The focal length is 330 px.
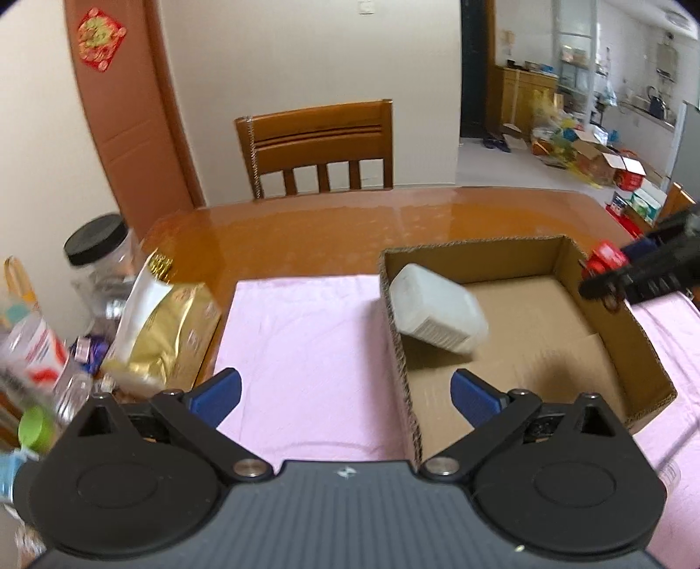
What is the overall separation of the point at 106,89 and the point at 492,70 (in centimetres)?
376.6

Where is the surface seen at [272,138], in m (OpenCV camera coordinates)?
(-0.182, -0.385, 0.726)

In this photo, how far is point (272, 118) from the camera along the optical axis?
697 millimetres

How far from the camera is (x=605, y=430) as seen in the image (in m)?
0.07

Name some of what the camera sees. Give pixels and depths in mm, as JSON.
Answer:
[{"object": "pink cloth", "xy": [302, 332], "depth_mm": 361}]

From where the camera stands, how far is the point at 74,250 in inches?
10.98

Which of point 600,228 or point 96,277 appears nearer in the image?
point 96,277

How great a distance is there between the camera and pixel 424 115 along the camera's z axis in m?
1.79

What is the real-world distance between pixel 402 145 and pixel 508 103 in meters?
2.12

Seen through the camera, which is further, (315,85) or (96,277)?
(315,85)

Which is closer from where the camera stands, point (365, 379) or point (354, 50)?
point (365, 379)

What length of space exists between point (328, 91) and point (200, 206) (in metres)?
1.18

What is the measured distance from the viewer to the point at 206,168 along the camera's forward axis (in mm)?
1989

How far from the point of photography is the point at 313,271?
437mm

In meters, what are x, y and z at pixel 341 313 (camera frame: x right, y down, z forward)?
(-0.006, 0.021, 0.377)

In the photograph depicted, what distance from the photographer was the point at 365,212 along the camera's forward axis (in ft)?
1.78

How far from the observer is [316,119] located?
0.72 meters

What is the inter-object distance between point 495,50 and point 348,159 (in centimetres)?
357.2
